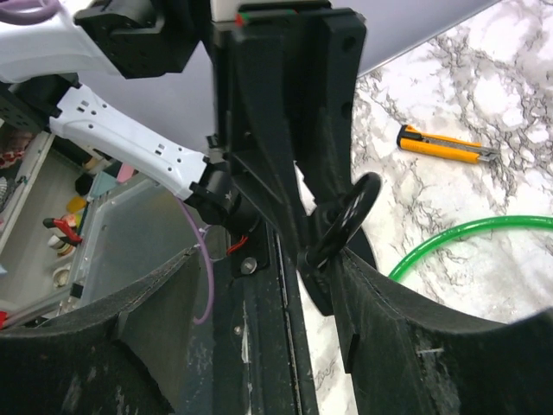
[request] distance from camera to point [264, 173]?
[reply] Around 193 mm.
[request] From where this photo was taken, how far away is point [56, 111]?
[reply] Somewhere near 404 mm.
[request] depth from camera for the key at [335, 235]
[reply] Roughly 158 mm.
